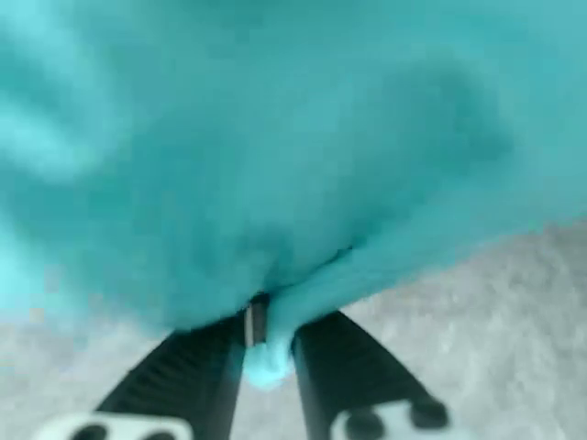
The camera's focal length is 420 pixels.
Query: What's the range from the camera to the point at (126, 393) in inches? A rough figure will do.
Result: 3in
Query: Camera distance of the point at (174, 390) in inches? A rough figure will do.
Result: 3in
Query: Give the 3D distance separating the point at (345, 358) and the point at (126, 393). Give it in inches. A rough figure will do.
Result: 2in
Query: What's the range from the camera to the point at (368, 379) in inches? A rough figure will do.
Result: 4in
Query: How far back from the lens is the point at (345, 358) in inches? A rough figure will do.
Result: 4in
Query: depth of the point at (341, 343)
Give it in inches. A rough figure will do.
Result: 4in
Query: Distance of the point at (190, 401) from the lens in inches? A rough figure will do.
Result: 3in
